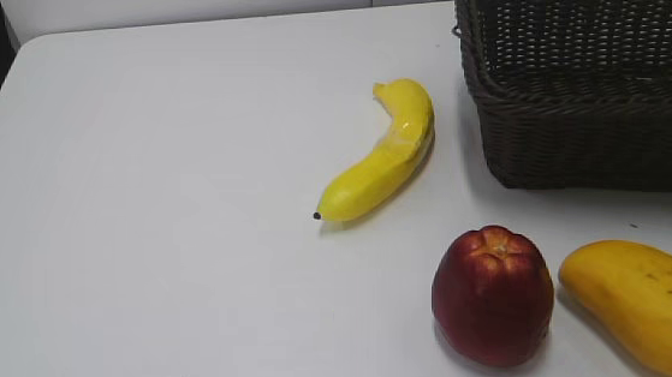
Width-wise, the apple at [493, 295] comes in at 6.8 centimeters.
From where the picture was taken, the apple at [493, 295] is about 32.0 centimeters away.
